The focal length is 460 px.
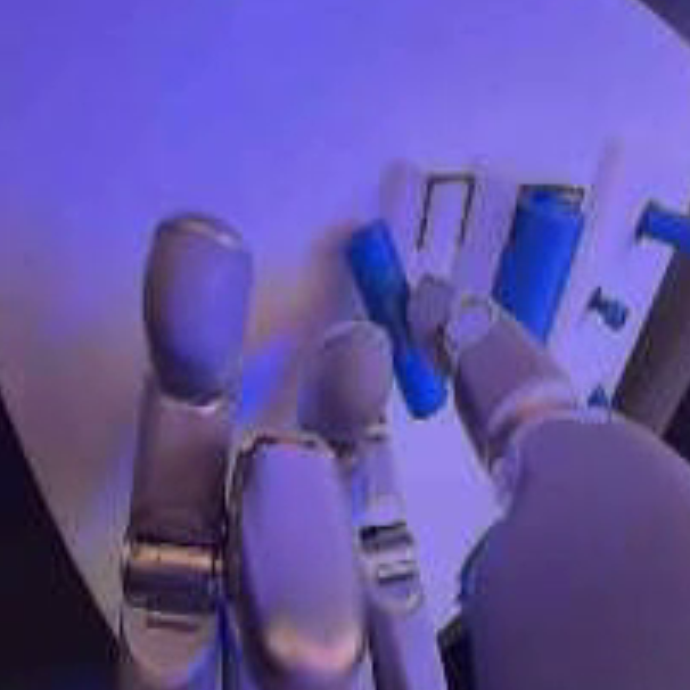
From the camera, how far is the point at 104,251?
101 mm

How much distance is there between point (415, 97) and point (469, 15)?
27 millimetres

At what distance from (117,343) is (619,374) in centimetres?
35.6

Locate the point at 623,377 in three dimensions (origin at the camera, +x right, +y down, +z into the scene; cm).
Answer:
(23.4, 1.6, 34.0)

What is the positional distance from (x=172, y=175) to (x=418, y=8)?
0.234 feet

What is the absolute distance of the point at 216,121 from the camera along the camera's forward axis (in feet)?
0.339

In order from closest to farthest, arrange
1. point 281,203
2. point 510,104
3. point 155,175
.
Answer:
point 155,175 → point 281,203 → point 510,104

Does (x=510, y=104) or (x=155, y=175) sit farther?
(x=510, y=104)

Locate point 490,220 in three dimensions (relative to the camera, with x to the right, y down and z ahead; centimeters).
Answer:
(4.7, -3.4, 14.7)

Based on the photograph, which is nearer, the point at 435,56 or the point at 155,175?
the point at 155,175

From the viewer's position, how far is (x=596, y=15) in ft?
0.475

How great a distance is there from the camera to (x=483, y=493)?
0.268 meters

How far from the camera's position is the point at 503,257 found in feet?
0.502

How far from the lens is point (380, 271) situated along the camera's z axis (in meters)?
0.131

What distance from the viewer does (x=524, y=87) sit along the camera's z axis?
144 millimetres

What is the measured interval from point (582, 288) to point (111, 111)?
0.713 feet

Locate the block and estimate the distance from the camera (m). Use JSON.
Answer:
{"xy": [544, 251], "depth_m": 0.142}

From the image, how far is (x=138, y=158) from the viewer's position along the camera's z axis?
9.7 cm
